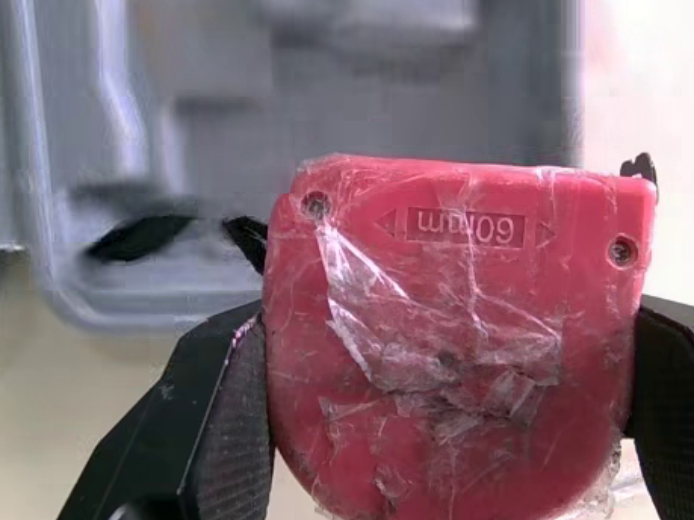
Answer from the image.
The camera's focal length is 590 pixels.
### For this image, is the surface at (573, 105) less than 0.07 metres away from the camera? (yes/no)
no

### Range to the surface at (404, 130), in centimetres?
The camera is 14.5 centimetres from the surface at (404, 130).

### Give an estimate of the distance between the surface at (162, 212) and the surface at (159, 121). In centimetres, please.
~2.0 centimetres

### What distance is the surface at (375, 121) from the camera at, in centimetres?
14.4 centimetres, roughly.

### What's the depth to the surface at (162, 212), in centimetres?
About 13.8 centimetres from the camera.

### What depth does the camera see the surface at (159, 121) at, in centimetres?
The camera is 13.7 centimetres from the surface at (159, 121).

